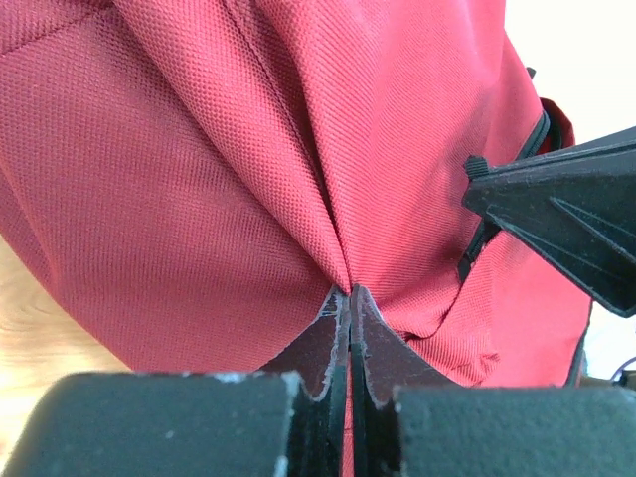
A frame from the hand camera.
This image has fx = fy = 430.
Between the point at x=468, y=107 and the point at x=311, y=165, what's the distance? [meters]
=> ~0.097m
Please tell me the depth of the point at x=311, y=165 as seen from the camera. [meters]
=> 0.125m, roughly.
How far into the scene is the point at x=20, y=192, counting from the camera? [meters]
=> About 0.123m.
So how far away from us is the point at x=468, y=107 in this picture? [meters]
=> It's about 0.184m away.
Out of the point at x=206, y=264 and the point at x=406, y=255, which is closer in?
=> Should be the point at x=206, y=264.
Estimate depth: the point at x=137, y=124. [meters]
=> That's 0.119m.
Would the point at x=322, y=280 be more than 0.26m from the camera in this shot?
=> no
